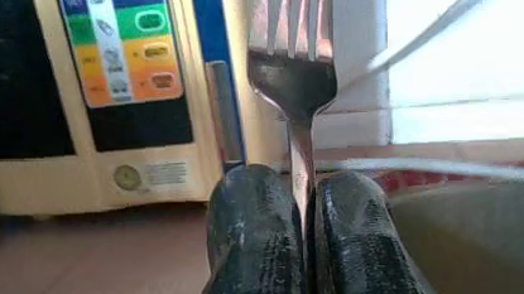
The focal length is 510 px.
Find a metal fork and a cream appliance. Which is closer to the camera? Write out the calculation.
Metal fork: at (296, 78), depth ~ 13.1 cm
Cream appliance: at (73, 4), depth ~ 31.8 cm
Depths: 13.1 < 31.8
Closer to the camera: metal fork
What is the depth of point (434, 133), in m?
0.488
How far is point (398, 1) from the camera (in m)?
0.453
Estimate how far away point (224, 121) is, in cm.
33.7
